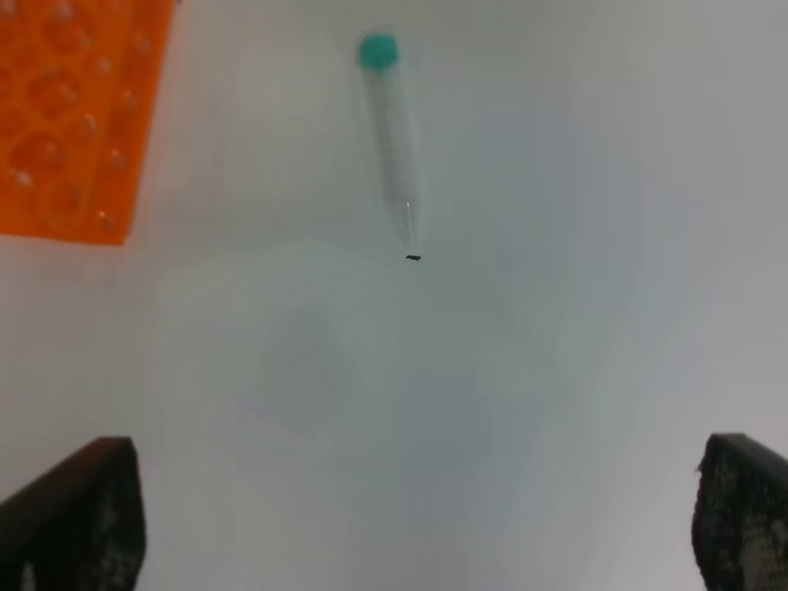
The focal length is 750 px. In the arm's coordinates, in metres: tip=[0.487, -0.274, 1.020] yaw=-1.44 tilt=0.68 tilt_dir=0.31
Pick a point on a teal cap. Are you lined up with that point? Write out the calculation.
Teal cap: pixel (378, 49)
Going straight down, the gripper lands at: (460, 498)
Error right in the image ~ -0.039 m
Error up in the image ~ 0.253 m
Image right, in the arm's axes = (cos(yaw), sin(yaw)) = (cos(-1.44), sin(-1.44)) = (0.130, -0.991)
Image up, in the arm's axes = (-sin(yaw), cos(yaw)) = (0.991, 0.130)
Move = error right * image right + error up * image up = -0.039 * (0.130, -0.991) + 0.253 * (0.991, 0.130) = (0.246, 0.072) m
Target = tip + move = (0.487, -0.274) + (0.246, 0.072) = (0.733, -0.202) m
Distance to move = sqrt(0.246**2 + 0.072**2) = 0.256 m
Lined up (within 0.02 m)? 0.256 >= 0.02, so no
